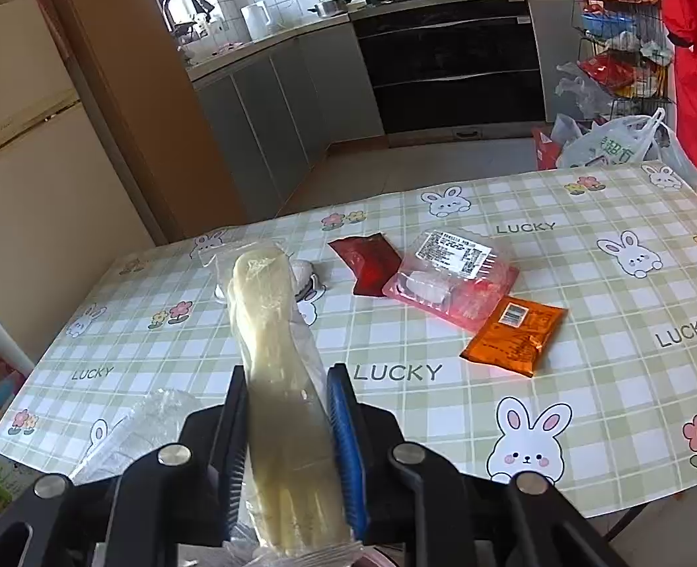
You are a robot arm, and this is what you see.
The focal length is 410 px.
Pixel [10, 390] vs pixel [187, 440]: is the first one farther from the camera? (Y/N) Answer: Y.
Pixel [389, 26] vs pixel [489, 309]: is the first one farther from the camera? (Y/N) Answer: Y.
Pixel [112, 507] vs pixel [381, 127]: is the first one farther from the camera? (Y/N) Answer: N.
Estimate the real-world distance between pixel [389, 26] and pixel [10, 390]. I need it in meters. Answer: 2.19
Tell me the distance from the viewpoint to pixel [176, 26]. I need it in meters. Answer: 1.64
